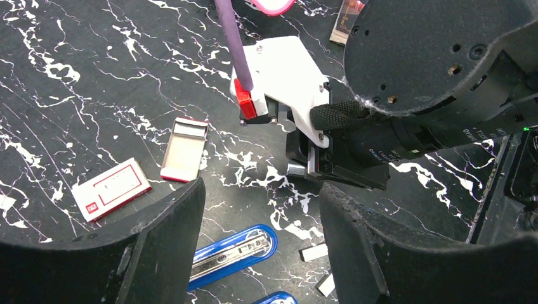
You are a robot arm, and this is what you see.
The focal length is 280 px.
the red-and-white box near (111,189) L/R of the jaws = left
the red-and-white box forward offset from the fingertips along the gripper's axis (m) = 0.071
